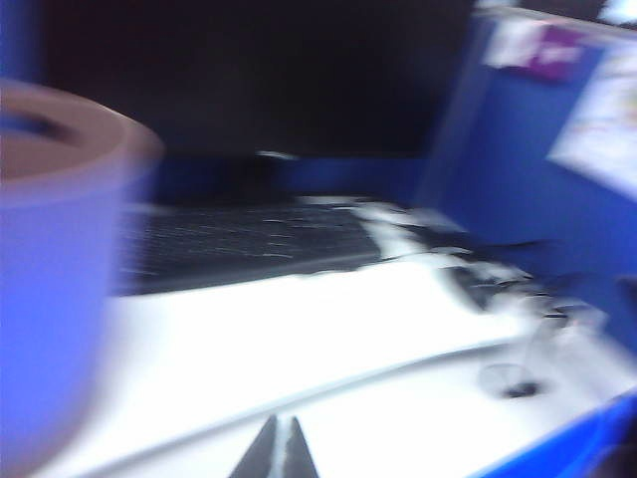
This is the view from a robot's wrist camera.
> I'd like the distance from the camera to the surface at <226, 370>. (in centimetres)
Estimated at 47.8 centimetres.
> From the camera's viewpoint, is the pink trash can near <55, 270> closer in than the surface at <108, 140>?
Yes.
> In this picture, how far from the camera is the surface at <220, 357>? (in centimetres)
Close to 49.3 centimetres.
